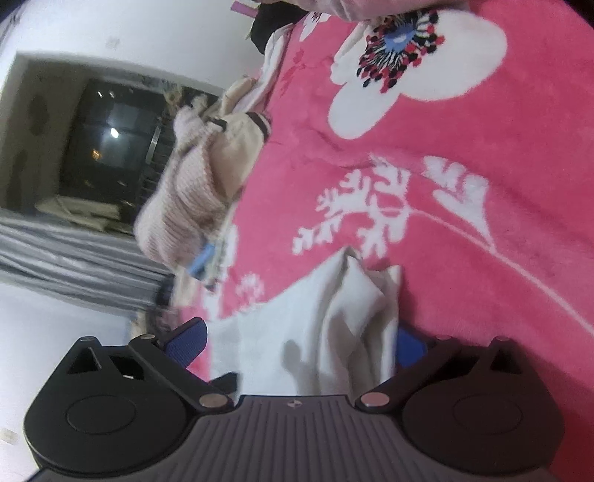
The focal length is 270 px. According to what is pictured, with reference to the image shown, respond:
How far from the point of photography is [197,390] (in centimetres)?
6.0

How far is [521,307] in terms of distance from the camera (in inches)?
3.19

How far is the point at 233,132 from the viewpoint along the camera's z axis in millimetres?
485

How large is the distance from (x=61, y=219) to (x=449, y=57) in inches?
118.64

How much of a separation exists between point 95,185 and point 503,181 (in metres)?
3.73

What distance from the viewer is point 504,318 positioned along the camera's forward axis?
0.284 ft

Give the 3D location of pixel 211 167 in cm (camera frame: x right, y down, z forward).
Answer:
(-15.6, -16.3, 48.0)

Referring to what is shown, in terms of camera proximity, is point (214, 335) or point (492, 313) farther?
point (214, 335)

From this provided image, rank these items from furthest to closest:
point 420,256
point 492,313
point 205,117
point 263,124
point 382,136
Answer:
point 205,117
point 263,124
point 382,136
point 420,256
point 492,313

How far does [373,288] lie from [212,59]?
1.87 meters

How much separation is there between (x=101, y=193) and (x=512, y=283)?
12.153 ft

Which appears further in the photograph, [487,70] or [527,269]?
[487,70]

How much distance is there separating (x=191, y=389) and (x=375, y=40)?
0.32 m

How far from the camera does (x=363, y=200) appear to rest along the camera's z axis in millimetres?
186

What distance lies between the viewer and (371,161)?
0.18m

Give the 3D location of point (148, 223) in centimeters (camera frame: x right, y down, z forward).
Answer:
(-33.5, -7.2, 56.7)

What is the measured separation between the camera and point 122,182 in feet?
9.27

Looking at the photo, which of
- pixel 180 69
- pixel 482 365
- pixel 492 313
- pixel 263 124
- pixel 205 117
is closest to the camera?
pixel 482 365

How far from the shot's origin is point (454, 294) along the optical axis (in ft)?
0.36

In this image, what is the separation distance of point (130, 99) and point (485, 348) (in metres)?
3.74

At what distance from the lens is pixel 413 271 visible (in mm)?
135

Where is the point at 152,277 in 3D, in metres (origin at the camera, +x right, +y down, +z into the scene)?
(-0.972, 0.154, 1.702)

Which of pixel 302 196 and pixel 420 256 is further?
pixel 302 196
